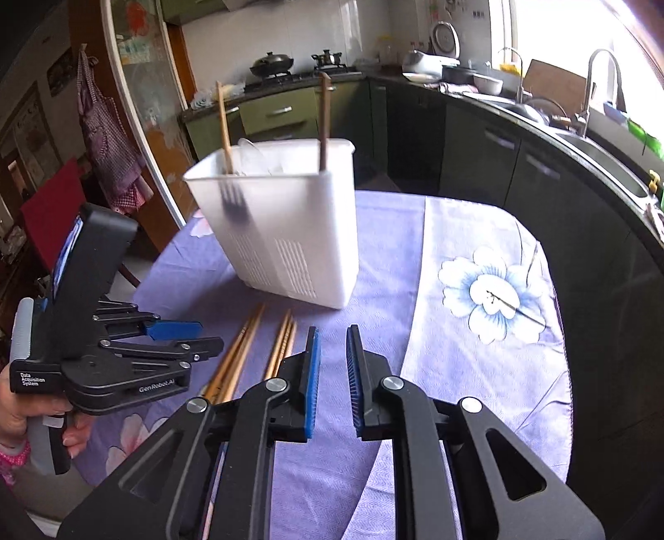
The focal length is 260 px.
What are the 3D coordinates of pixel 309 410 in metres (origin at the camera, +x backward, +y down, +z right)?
(-0.073, 0.043, -0.006)

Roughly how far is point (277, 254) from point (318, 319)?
85mm

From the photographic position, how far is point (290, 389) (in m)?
0.080

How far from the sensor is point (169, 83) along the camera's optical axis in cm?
109.7

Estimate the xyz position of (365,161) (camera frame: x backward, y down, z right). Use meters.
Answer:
(-1.879, -0.889, 0.282)

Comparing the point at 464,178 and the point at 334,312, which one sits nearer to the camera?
the point at 334,312

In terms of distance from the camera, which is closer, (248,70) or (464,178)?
(464,178)

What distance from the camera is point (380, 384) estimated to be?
0.078 meters

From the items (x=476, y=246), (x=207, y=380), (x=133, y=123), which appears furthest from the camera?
(x=133, y=123)

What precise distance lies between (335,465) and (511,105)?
1.234 metres

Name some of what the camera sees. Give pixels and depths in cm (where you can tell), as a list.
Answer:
- chopsticks (245,353): 25.1 cm
- stove (286,71): 142.5 cm
- red chair (54,208)
- sink (609,162)

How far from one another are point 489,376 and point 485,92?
4.064 ft

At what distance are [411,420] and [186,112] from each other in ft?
6.680

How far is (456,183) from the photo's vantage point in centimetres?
94.1

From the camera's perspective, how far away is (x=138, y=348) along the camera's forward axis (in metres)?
0.125

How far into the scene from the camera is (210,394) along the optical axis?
0.221 m

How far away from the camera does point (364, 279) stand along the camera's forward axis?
0.980 feet

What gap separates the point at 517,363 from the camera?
19.8cm
